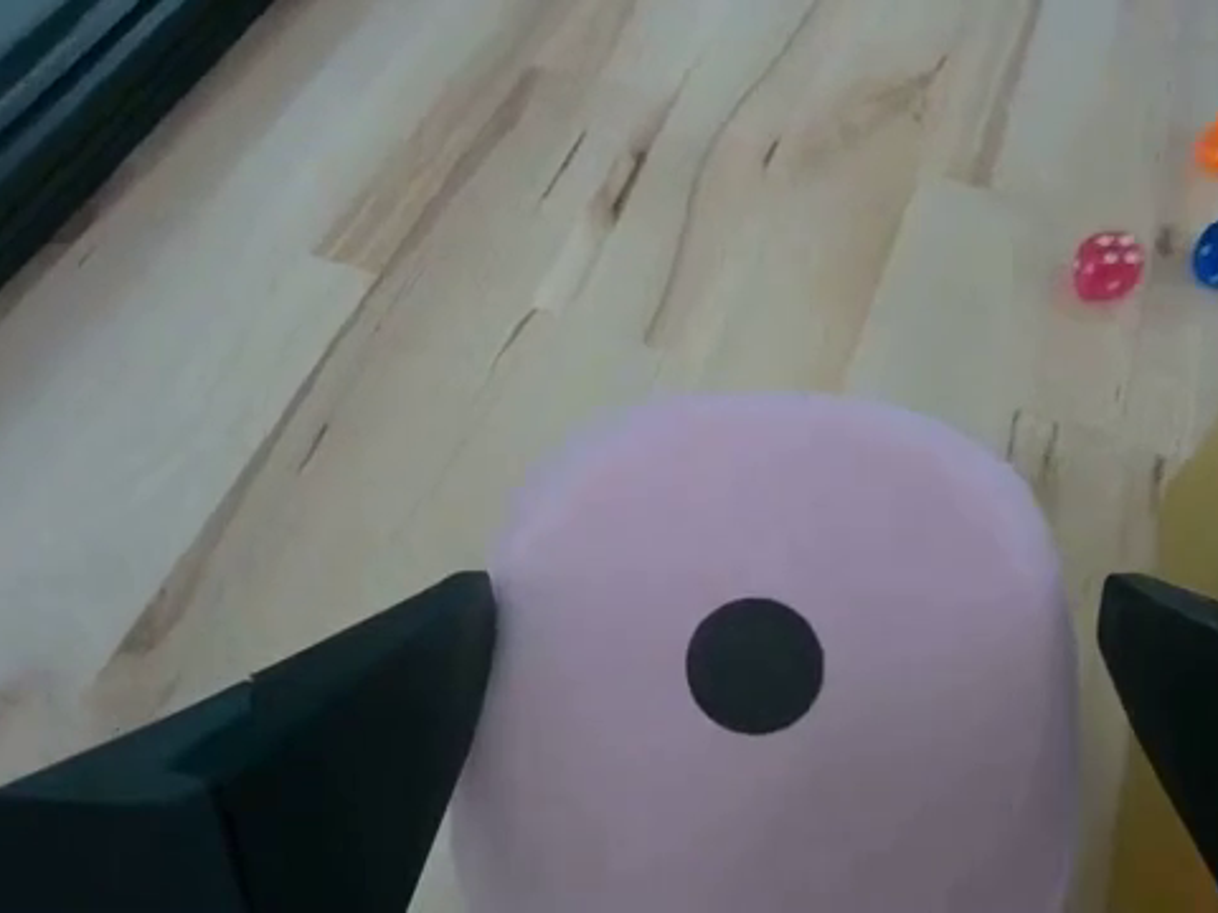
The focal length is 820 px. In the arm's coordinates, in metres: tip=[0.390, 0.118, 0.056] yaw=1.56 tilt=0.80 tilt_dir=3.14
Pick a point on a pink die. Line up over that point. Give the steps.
Pink die: pixel (767, 663)
Spot straight below the gripper: (809, 607)
Offset right in the image ≈ -0.006 m
Offset up in the image ≈ -0.010 m
Image right, in the arm's axes = (cos(yaw), sin(yaw)) = (cos(1.56), sin(1.56)) = (0.011, 1.000)
Image up, in the arm's axes = (-sin(yaw), cos(yaw)) = (-1.000, 0.011)
Move = offset right · image right + offset up · image up = -0.006 · (0.011, 1.000) + (-0.010) · (-1.000, 0.011) = (0.010, -0.006) m
Goal = tip + move = (0.390, 0.118) + (0.010, -0.006) = (0.400, 0.112) m
Length of the move = √(0.010² + (-0.006)²) = 0.012 m
Lined up before moving (within 0.02 m)? 0.012 < 0.02, so yes
